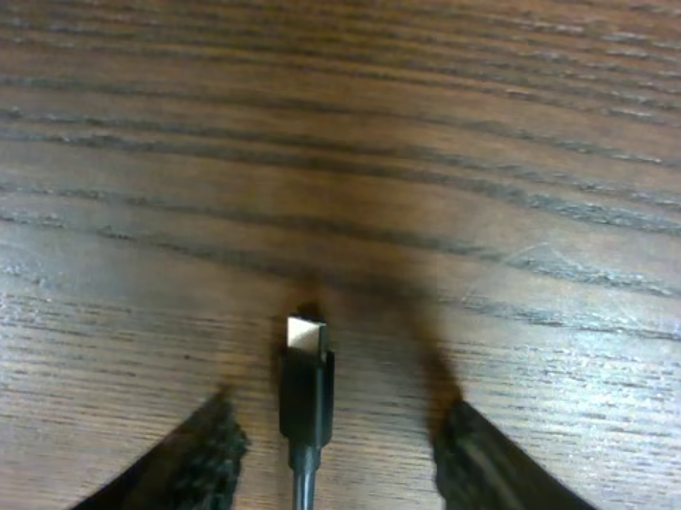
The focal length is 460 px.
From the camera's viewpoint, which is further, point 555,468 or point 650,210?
point 555,468

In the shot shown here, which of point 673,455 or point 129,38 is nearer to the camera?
point 129,38

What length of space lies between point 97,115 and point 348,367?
2.51 inches

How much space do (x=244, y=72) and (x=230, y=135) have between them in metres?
0.010

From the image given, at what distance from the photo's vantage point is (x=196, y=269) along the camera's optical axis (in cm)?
8.5

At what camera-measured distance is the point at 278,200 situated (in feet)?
0.260

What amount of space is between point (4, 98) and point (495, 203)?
83 mm

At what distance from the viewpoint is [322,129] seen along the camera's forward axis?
2.93 inches

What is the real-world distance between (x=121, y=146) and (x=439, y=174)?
0.175ft

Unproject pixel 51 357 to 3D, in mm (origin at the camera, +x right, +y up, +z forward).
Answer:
(-59, -21, 93)

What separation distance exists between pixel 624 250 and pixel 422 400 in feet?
0.157

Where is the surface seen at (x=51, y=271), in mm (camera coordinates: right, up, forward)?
(-54, -3, 85)

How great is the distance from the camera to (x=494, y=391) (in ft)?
0.309

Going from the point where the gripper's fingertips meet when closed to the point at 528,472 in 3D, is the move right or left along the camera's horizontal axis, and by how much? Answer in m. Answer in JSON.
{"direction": "right", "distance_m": 0.025}

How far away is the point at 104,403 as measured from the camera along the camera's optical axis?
0.097 metres

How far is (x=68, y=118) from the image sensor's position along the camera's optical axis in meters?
0.075

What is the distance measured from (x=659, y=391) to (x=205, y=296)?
0.305ft

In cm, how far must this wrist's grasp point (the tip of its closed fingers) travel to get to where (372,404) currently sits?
0.7

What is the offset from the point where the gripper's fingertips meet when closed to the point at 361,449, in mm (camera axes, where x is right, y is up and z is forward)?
(4, -8, 6)

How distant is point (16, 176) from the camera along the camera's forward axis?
0.258ft

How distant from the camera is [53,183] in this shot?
0.259 feet

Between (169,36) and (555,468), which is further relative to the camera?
(555,468)

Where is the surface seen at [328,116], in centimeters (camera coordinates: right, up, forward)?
(-0.2, 2.2, 7.4)

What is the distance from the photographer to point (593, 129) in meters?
0.074
